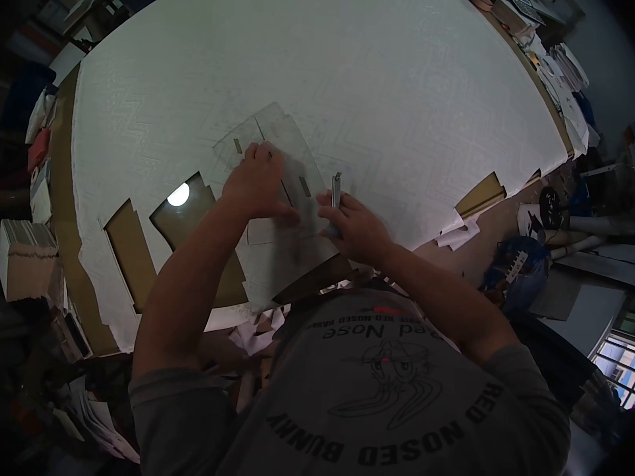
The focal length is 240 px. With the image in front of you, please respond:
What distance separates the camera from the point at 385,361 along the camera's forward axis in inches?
10.11

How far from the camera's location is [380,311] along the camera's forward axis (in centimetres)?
36.2

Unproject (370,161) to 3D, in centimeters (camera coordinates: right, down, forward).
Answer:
(10.3, -14.7, 44.6)

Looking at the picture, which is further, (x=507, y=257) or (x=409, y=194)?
(x=507, y=257)

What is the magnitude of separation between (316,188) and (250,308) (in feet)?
0.86

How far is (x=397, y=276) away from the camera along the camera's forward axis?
1.231 feet

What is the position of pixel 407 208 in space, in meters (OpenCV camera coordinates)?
(0.174, -0.056, 0.446)

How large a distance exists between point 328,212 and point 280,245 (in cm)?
11.6

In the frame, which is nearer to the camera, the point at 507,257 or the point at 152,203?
the point at 152,203

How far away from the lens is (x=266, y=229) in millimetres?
447

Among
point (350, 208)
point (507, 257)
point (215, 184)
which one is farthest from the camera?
point (507, 257)

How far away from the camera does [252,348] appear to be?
1338 mm

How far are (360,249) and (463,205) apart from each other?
26.4 centimetres

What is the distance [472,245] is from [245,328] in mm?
1501

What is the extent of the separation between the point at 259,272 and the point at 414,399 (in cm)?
34.7

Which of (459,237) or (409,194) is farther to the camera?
(459,237)

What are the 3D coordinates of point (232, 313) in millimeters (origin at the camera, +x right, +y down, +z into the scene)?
(-169, 153, 450)

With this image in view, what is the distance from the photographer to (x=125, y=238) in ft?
1.48

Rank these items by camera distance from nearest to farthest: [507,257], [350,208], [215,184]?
[350,208]
[215,184]
[507,257]

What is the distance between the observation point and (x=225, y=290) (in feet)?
1.45

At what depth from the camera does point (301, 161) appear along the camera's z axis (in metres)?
0.44

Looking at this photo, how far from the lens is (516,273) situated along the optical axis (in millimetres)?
1177

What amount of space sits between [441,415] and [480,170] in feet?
1.63
